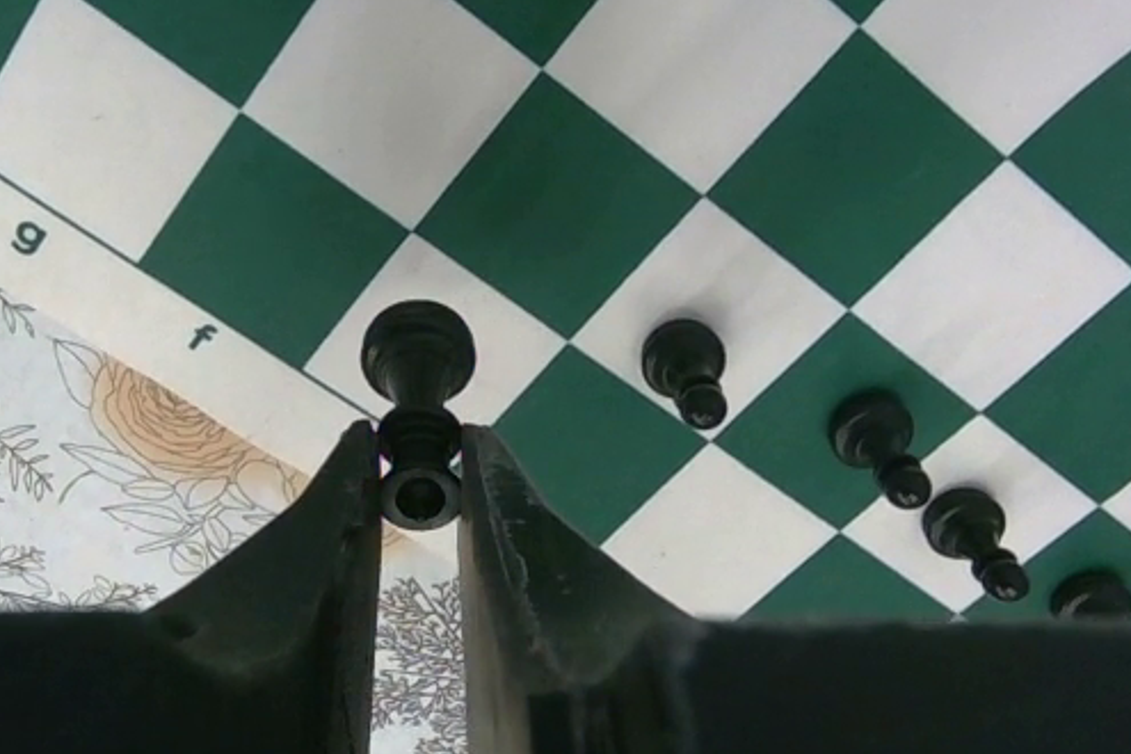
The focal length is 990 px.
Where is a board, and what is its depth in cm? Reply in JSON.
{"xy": [828, 58], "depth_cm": 16.4}
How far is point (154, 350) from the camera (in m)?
0.194
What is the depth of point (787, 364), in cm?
19.0
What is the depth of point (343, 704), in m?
0.075
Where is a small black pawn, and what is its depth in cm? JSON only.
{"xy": [873, 426], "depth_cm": 18.9}
